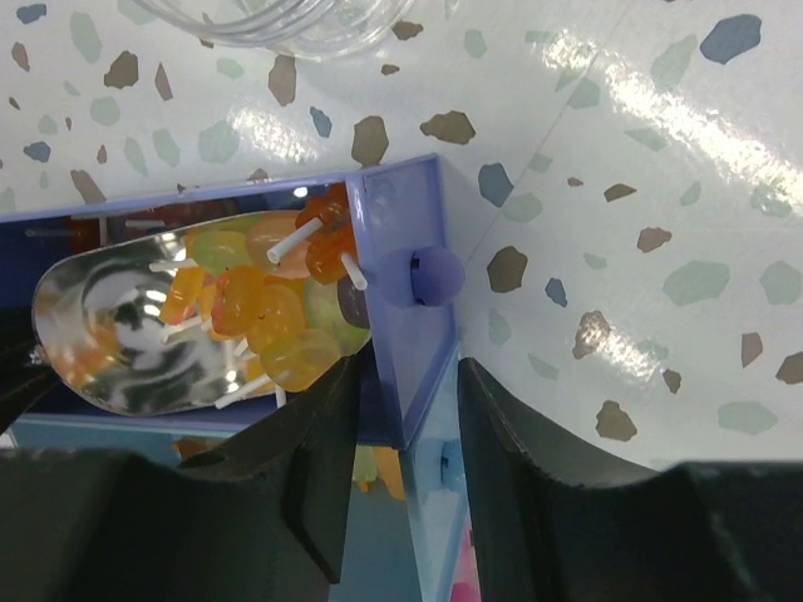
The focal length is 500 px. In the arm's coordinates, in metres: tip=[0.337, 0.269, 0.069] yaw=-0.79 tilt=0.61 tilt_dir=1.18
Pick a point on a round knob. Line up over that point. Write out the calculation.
Round knob: pixel (433, 274)
Where the gripper would land: (406, 367)
Offset right in the image ≈ 0.006 m
Offset up in the image ≈ 0.028 m
Image right, in the arm's axes = (cos(yaw), sin(yaw)) = (cos(-0.79), sin(-0.79)) = (0.704, -0.710)
Image up, in the arm's axes = (-sin(yaw), cos(yaw)) = (0.710, 0.704)
Move = offset right × image right + offset up × image up = 0.006 × (0.704, -0.710) + 0.028 × (0.710, 0.704) = (0.024, 0.015) m
New position = tip + move = (0.337, 0.269) + (0.024, 0.015) = (0.361, 0.284) m
Distance to move = √(0.024² + 0.015²) = 0.028 m
Lined up before the move (within 0.02 m)? 0.028 ≥ 0.02, so no
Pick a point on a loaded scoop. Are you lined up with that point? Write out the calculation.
Loaded scoop: pixel (113, 332)
Where the gripper would land: (406, 367)
Offset right in the image ≈ -0.100 m
Offset up in the image ≈ 0.004 m
Image right, in the arm's axes = (cos(yaw), sin(yaw)) = (cos(-0.79), sin(-0.79)) = (0.704, -0.710)
Image up, in the arm's axes = (-sin(yaw), cos(yaw)) = (0.710, 0.704)
Move = offset right × image right + offset up × image up = -0.100 × (0.704, -0.710) + 0.004 × (0.710, 0.704) = (-0.068, 0.074) m
New position = tip + move = (0.337, 0.269) + (-0.068, 0.074) = (0.269, 0.343) m
Distance to move = √((-0.068)² + 0.074²) = 0.100 m
Lined up (within 0.02 m)? 0.100 ≥ 0.02, so no
